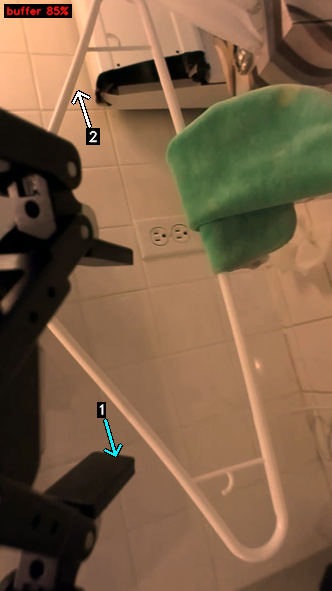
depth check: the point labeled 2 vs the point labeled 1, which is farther point labeled 2
